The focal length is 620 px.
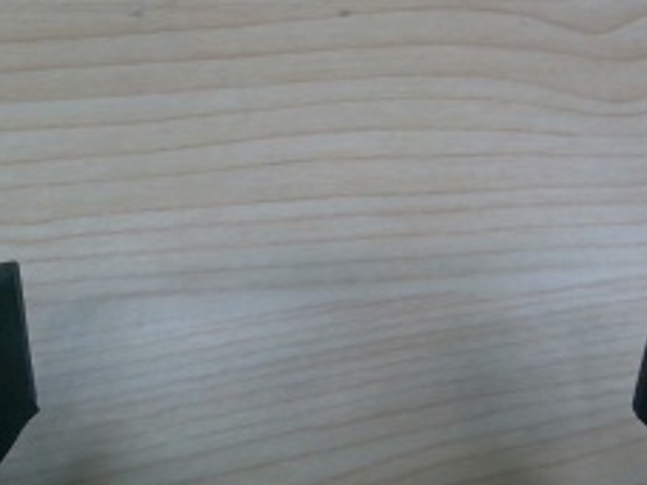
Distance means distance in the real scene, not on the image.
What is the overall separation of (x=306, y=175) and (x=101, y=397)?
0.06 metres

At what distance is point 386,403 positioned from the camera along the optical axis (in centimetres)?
11.2

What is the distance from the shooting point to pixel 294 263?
0.13 meters

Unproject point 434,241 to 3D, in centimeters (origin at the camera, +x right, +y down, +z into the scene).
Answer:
(2.3, 0.0, 13.2)

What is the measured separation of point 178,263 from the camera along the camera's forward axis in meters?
0.12

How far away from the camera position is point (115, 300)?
0.12 metres

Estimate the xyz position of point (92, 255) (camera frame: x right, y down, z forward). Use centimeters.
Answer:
(-4.7, 0.3, 12.3)

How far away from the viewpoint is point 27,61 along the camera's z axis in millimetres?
150

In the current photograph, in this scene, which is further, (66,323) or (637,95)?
(637,95)

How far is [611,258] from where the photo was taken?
134mm

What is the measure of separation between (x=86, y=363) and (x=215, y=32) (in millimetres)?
92

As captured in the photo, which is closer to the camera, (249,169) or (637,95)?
(249,169)

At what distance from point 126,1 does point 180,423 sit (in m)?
0.12

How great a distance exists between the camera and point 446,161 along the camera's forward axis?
144 millimetres

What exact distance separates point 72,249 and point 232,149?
41 mm

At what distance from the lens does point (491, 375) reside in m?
0.12

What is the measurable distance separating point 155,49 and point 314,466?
109mm

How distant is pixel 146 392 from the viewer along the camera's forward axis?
10.9 centimetres

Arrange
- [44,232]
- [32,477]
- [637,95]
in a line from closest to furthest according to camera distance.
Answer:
[32,477], [44,232], [637,95]

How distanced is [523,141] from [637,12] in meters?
0.06

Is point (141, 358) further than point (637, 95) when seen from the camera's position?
No

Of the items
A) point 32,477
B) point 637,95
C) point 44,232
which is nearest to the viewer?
point 32,477

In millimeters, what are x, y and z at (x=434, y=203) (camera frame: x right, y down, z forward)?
(24, -8, 137)
